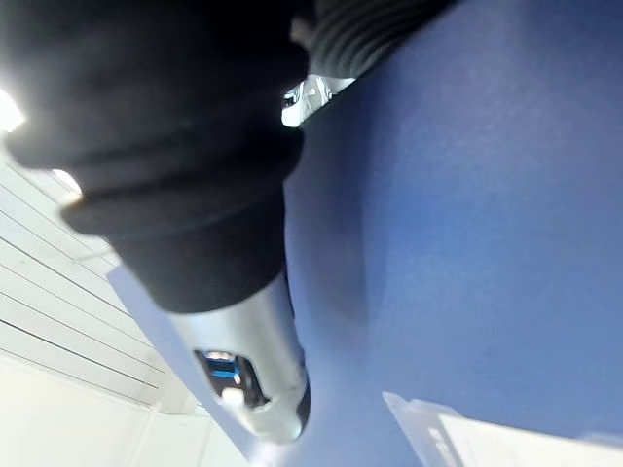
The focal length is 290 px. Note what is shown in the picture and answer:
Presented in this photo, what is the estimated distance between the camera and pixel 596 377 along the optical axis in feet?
0.368

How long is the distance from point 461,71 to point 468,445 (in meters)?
0.180

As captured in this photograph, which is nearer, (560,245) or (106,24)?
(106,24)

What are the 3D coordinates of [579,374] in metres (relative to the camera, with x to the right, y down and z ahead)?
(0.109, 0.051, 0.115)

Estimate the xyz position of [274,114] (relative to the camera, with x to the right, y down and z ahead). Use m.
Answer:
(-0.006, -0.026, 0.059)

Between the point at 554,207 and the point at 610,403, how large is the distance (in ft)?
0.278

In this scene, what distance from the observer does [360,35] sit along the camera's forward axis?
0.127 meters

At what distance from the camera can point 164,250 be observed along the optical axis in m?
0.073

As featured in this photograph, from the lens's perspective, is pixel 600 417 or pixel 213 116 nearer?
pixel 213 116

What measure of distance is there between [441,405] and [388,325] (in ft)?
0.171

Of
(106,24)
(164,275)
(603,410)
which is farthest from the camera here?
(603,410)

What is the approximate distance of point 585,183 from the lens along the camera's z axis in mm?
92

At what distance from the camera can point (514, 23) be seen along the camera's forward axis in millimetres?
87

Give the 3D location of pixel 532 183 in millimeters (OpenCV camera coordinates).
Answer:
(78, -21, 99)

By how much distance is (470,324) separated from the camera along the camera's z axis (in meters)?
0.130

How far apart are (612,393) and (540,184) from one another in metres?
0.089

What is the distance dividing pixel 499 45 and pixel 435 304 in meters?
0.100

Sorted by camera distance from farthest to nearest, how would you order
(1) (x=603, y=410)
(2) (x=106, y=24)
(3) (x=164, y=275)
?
1. (1) (x=603, y=410)
2. (3) (x=164, y=275)
3. (2) (x=106, y=24)

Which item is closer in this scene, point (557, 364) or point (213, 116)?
point (213, 116)

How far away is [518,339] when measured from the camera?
12.2 cm

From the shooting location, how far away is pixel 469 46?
9.5 centimetres

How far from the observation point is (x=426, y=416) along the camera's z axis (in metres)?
0.165

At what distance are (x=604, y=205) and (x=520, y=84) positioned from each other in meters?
0.047
